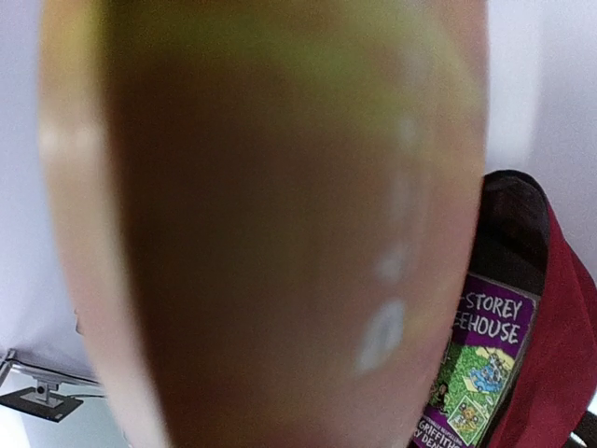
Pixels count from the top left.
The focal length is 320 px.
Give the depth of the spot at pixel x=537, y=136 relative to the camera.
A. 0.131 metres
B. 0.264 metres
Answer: B
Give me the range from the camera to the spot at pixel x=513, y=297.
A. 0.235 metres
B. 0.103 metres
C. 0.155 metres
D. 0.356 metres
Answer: A
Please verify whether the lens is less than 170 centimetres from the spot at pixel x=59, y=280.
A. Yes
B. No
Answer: A
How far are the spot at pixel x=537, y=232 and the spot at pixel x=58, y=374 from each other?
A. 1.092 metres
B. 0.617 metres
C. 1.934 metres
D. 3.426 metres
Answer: A
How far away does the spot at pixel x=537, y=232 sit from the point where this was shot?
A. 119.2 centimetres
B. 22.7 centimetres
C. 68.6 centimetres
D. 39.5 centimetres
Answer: B
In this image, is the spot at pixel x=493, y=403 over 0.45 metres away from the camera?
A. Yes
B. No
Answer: B
